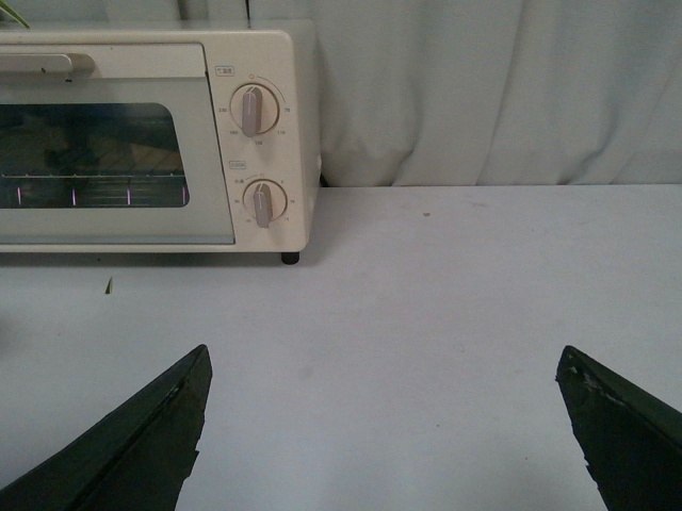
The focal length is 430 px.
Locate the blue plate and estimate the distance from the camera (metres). Blue plate not found
